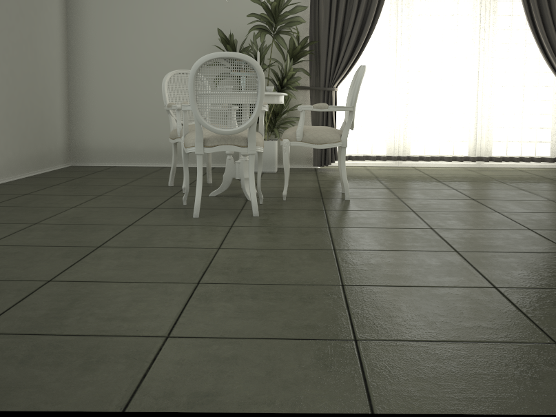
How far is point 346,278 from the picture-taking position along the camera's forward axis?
102 inches

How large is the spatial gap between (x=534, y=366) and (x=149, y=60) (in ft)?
20.5

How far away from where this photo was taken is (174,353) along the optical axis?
181 centimetres

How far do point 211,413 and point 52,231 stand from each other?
2.18 m

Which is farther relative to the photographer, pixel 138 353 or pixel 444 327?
pixel 444 327

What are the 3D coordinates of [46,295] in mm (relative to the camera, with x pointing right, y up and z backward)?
(-878, -327, -2349)

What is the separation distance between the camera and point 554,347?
6.12ft

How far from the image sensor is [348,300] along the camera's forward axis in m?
2.31

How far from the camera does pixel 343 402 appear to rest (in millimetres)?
1525

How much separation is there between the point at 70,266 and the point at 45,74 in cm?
447

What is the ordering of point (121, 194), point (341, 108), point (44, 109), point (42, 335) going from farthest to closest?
point (44, 109) > point (121, 194) > point (341, 108) > point (42, 335)

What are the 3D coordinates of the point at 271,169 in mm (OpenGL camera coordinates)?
(-68, 435, -6705)

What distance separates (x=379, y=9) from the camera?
671 cm

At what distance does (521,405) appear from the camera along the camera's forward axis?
1.51 meters

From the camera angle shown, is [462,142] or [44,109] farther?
[462,142]

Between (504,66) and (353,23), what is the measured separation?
182 centimetres

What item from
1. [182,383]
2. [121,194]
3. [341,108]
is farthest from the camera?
[121,194]

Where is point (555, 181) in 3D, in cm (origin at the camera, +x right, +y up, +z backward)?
(277, 27, -604)

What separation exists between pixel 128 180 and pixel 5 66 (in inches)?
61.8

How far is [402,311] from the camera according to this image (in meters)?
2.18

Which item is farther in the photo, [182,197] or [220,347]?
[182,197]

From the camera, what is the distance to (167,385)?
161cm

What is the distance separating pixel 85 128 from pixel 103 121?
244 mm
